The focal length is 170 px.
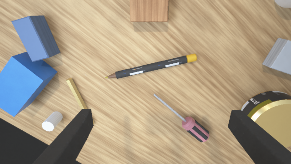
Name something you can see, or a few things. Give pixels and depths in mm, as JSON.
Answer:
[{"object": "cap", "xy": [52, 121], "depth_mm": 249}, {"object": "can", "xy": [271, 114], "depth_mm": 221}, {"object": "screwdriver", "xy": [190, 125], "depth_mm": 248}, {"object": "block", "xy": [36, 37], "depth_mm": 196}, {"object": "pen", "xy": [153, 66], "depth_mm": 226}]

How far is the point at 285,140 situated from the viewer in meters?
0.236

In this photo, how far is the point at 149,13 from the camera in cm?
18.7

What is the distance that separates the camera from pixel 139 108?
0.863 feet

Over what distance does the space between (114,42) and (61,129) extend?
0.177 meters

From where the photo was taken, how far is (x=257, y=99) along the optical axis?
9.31 inches

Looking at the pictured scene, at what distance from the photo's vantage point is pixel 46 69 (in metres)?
0.229

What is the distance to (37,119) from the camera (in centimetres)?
27.7

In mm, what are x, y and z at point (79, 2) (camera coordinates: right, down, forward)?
(-83, -98, 207)

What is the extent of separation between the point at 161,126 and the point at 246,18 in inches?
7.59

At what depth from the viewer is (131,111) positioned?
266 mm

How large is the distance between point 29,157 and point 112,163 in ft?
4.179

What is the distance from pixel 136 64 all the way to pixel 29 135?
4.173ft

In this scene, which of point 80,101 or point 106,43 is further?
point 80,101

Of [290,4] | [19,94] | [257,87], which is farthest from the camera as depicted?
[257,87]

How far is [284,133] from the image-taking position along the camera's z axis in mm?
232

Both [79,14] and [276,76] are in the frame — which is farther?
[276,76]

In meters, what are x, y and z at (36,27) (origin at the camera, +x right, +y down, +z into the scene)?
(-0.127, -0.064, 0.196)
